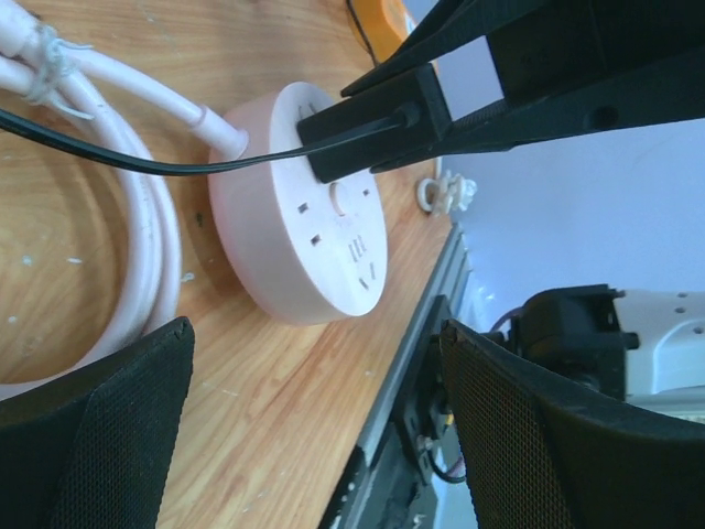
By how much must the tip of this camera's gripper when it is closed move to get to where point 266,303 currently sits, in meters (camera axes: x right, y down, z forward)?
(-0.020, -0.006, 0.026)

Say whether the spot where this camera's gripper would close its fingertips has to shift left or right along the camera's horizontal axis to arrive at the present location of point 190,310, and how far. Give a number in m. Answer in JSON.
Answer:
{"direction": "left", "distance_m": 0.048}

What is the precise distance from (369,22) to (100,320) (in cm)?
34.8

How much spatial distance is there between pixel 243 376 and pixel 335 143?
10.0cm

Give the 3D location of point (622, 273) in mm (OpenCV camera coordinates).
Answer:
(357, 13, 655)

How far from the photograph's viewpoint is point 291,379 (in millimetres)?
227

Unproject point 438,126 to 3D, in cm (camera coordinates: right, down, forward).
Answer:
(3.0, -4.8, 16.9)

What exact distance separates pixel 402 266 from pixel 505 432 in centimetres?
31.4

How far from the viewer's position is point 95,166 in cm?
14.5

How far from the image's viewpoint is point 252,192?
0.158 m

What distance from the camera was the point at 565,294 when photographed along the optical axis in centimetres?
37.6

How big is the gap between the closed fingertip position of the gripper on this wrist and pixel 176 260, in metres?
0.050

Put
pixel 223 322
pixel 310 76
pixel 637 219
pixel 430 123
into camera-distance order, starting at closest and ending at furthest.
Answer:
pixel 430 123
pixel 223 322
pixel 310 76
pixel 637 219

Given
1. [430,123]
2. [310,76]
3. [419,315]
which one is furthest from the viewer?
[419,315]

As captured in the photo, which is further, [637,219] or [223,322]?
[637,219]

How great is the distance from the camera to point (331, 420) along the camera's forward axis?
254 mm

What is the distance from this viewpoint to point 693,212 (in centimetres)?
60.0

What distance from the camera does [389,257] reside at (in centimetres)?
38.8

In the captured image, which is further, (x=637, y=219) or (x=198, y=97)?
(x=637, y=219)

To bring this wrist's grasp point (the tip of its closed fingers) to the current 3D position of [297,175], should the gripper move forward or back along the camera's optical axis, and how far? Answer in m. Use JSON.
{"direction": "forward", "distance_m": 0.022}

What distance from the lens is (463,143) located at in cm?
17.6

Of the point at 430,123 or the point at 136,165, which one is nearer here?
the point at 136,165

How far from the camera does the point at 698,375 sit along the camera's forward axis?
329mm

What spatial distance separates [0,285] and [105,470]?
0.192ft

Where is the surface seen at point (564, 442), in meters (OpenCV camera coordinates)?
(0.034, 0.028, 0.078)

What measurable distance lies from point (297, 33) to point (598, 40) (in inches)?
7.41

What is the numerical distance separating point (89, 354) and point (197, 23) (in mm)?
157
